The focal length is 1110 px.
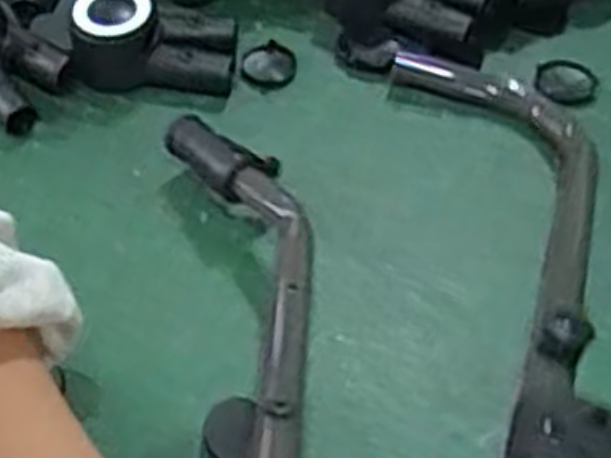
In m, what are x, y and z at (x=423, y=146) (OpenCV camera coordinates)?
(0.069, -0.050, 0.676)

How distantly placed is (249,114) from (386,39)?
0.11m

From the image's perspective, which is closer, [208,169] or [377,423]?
[377,423]

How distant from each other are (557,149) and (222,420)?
0.857ft

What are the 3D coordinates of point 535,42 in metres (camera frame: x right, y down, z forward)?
(0.145, -0.120, 0.730)

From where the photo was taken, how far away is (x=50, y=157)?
66.7 centimetres

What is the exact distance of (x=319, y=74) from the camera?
71.4cm

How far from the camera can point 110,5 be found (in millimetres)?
689

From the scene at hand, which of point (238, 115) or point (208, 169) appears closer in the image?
point (208, 169)

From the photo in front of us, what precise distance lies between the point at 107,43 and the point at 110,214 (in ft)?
0.38

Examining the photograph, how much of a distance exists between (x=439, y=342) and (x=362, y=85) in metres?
0.19

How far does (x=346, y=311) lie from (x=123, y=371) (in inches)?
4.82

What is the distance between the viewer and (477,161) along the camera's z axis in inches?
26.09

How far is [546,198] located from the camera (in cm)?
64.6

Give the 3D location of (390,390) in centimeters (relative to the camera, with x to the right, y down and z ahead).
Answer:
(4.1, 8.0, 57.0)

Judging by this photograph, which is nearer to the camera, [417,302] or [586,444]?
[586,444]

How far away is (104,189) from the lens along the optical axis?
0.65 metres

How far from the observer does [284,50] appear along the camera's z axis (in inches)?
28.36

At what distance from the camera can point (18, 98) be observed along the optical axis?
0.67 meters

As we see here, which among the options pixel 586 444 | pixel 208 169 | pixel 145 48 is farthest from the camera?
pixel 145 48

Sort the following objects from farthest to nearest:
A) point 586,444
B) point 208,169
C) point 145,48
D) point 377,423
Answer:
point 145,48
point 208,169
point 377,423
point 586,444

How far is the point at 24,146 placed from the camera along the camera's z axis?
669 mm

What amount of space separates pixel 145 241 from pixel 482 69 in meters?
0.23
